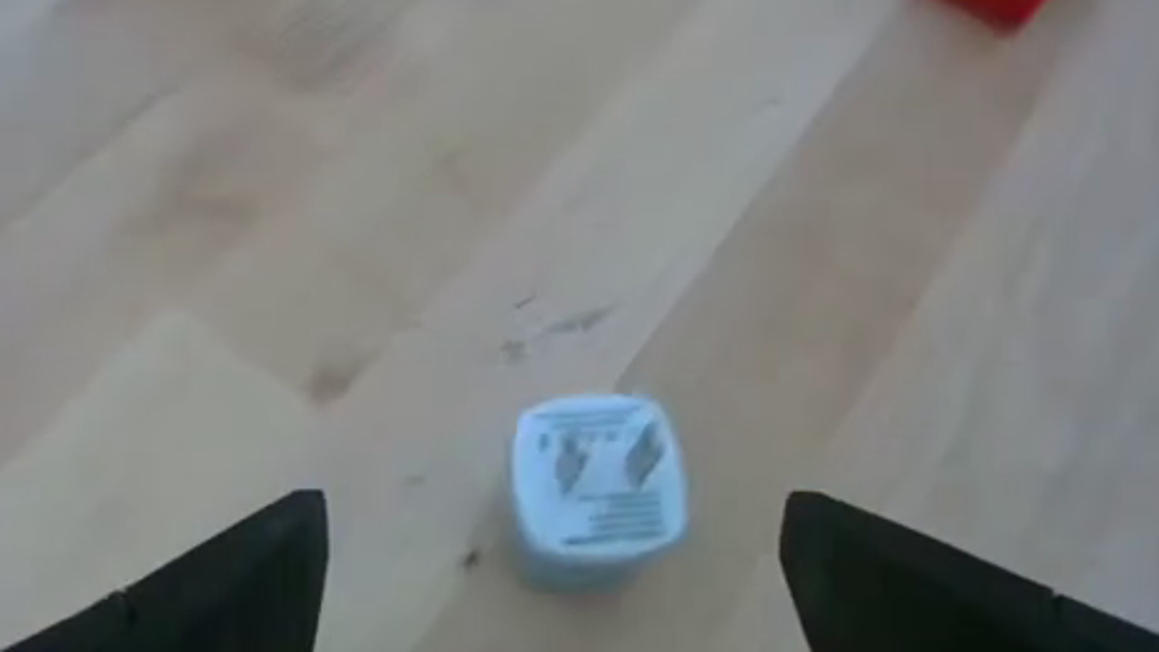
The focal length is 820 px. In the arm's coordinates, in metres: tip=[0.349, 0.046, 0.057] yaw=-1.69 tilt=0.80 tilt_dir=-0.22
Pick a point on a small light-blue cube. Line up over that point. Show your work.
Small light-blue cube: at (595, 492)
Spot straight below the gripper: (498, 602)
Error right in the picture: about 0.013 m
Error up in the picture: about 0.012 m
Picture right, in the arm's axes = (cos(yaw), sin(yaw)) = (cos(-1.69), sin(-1.69)) = (-0.119, -0.993)
Picture up, in the arm's axes = (-sin(yaw), cos(yaw)) = (0.993, -0.119)
Move = error right * picture right + error up * picture up = 0.013 * (-0.119, -0.993) + 0.012 * (0.993, -0.119) = (0.010, -0.014) m
Target = tip + move = (0.349, 0.046) + (0.010, -0.014) = (0.359, 0.032) m
Distance to move = sqrt(0.010^2 + (-0.014)^2) = 0.017 m
Lined up already (within 0.02 m)? 0.017 < 0.02, so yes
